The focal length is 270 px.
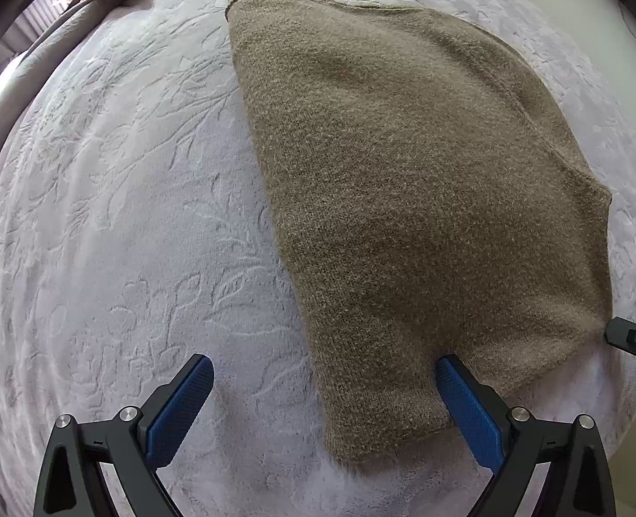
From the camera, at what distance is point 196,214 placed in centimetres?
12.6

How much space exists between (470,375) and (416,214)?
63 millimetres

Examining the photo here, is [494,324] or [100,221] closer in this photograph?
[494,324]

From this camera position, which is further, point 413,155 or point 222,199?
point 222,199

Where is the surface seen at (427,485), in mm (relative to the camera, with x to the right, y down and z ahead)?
(59, 120, 97)

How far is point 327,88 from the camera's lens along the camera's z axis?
3.87 inches

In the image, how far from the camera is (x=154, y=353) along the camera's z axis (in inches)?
4.40

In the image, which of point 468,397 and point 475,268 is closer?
point 468,397

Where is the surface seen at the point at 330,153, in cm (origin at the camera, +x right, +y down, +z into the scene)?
(0.4, -3.9, 9.4)

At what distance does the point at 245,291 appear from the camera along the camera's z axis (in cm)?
12.1

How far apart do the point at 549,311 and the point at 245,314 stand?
0.506ft

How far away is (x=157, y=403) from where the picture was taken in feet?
0.22

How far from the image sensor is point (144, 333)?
0.371 feet

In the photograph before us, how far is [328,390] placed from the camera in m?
0.09

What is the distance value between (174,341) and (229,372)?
0.103 ft

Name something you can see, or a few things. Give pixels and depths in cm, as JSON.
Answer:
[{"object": "brown knitted sweater", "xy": [409, 191], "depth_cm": 9.3}, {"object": "pale lilac embossed blanket", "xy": [116, 243], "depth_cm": 12.2}]

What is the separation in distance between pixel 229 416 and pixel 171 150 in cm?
14.8

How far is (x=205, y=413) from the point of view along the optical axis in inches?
4.31
